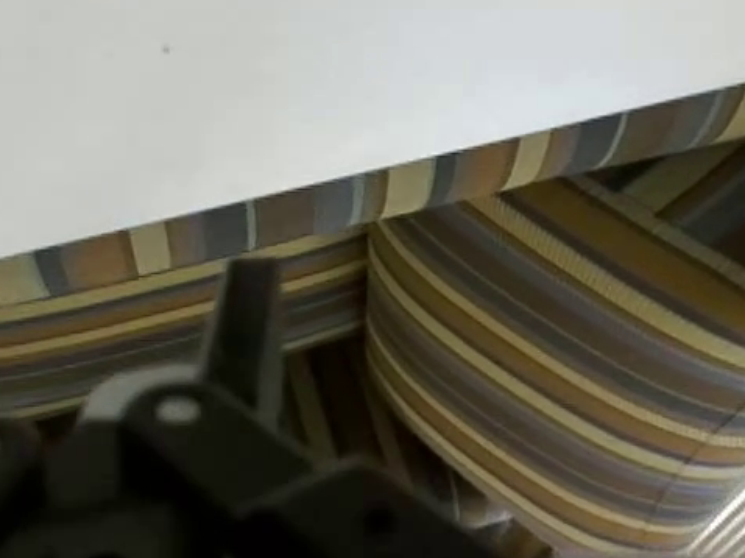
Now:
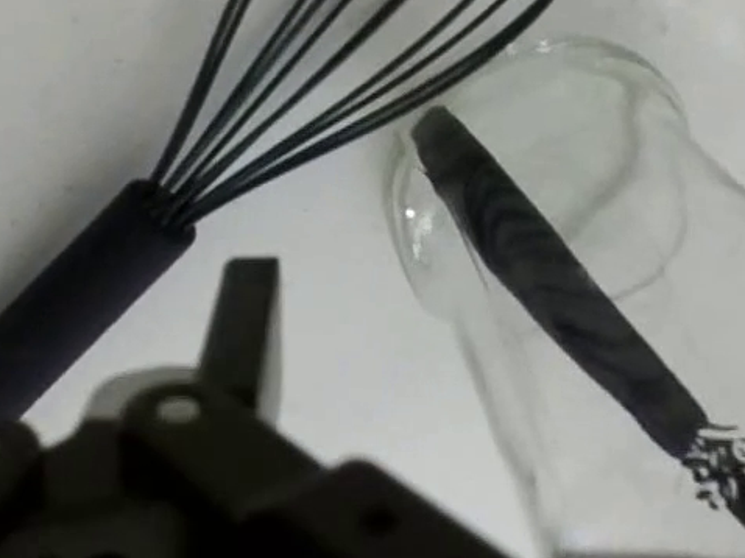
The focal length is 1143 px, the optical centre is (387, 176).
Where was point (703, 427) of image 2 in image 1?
out of view
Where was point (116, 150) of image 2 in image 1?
out of view
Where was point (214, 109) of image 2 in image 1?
out of view
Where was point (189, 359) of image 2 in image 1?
out of view
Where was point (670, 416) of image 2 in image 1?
out of view
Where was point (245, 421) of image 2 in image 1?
on the gripper
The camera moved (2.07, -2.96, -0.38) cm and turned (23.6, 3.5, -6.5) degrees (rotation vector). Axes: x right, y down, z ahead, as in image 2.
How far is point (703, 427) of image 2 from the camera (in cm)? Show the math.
In image 1: out of view, so can't triangulate
Depth ≈ 20.7 cm
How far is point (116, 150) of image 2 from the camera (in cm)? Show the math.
In image 1: out of view, so can't triangulate
Depth ≈ 28.6 cm
